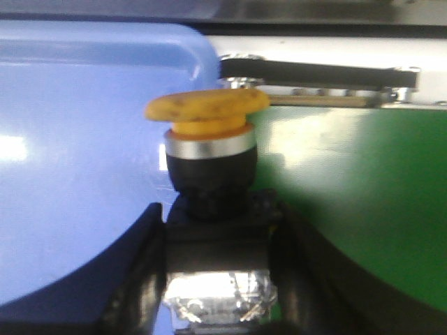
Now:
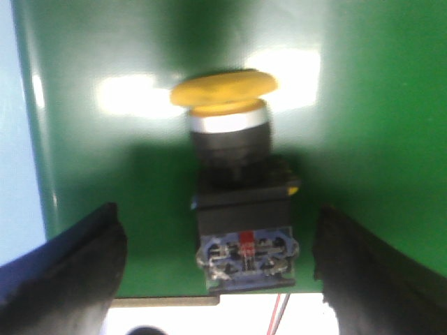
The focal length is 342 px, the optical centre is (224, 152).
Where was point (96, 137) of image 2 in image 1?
hidden
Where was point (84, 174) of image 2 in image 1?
hidden
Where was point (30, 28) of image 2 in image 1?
hidden
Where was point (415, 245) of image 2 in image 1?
out of view
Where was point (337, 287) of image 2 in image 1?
on the gripper
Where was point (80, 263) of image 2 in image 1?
on the gripper
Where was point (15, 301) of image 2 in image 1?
on the gripper
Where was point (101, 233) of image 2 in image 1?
on the gripper
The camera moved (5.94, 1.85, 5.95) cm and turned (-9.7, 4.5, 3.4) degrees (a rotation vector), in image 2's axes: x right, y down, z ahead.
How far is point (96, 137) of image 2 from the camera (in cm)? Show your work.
Match in image 1: hidden, so can't triangulate
Estimated depth ≈ 14.2 cm
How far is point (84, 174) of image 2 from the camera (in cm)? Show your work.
Match in image 1: hidden, so can't triangulate
Estimated depth ≈ 14.7 cm
